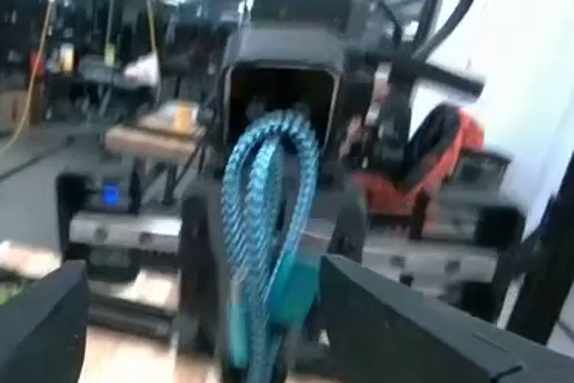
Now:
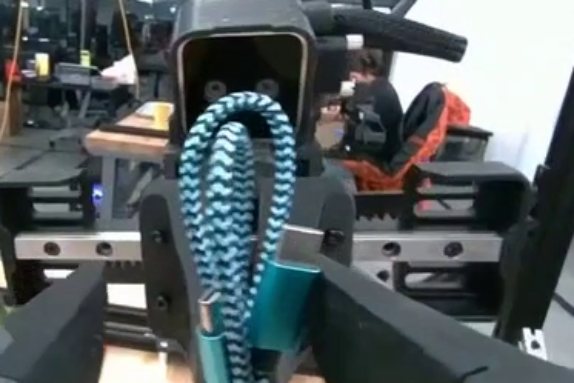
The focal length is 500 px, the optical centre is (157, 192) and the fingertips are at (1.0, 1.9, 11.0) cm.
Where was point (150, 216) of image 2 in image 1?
[191, 213]
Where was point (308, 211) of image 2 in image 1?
[325, 221]
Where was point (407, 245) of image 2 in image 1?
[411, 260]
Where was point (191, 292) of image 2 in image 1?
[222, 276]
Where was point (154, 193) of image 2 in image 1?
[195, 194]
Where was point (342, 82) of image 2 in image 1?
[367, 112]
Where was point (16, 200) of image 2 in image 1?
[75, 188]
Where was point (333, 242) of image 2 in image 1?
[345, 249]
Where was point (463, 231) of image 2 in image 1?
[464, 252]
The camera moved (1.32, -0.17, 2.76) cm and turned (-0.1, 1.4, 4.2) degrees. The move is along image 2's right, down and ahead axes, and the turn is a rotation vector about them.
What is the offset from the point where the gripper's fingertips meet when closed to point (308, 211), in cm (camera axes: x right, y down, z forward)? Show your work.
In image 1: (325, 221)
Lens distortion: small
With the camera's turn undone = (325, 221) rotated by (0.1, -1.4, -4.2) degrees = (313, 208)
Shift in x = 313 - 308 = 5 px, too small to triangulate
Depth ~ 14.6 cm
Right of the camera = (x - centre x) * depth / focal length = (308 - 157) * 14.6 / 500 = 4.4 cm
Down from the camera = (y - centre y) * depth / focal length = (211 - 192) * 14.6 / 500 = 0.6 cm
From the fingertips = (right, down, depth) - fingertips = (4.4, 0.6, 14.6) - (1.0, 1.9, 11.0) = (3.4, -1.3, 3.6) cm
Is that point where the fingertips would close? no
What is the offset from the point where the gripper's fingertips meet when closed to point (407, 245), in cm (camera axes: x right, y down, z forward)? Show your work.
In image 1: (411, 260)
Lens distortion: small
With the camera's turn undone = (411, 260) rotated by (0.1, -1.4, -4.2) degrees = (400, 240)
Shift in x = 400 - 407 = -7 px, too small to triangulate
Depth ~ 17.1 cm
Right of the camera = (x - centre x) * depth / focal length = (407 - 157) * 17.1 / 500 = 8.6 cm
Down from the camera = (y - centre y) * depth / focal length = (245 - 192) * 17.1 / 500 = 1.8 cm
From the fingertips = (right, down, depth) - fingertips = (8.6, 1.8, 17.1) - (1.0, 1.9, 11.0) = (7.6, -0.1, 6.1) cm
Is that point where the fingertips would close? no
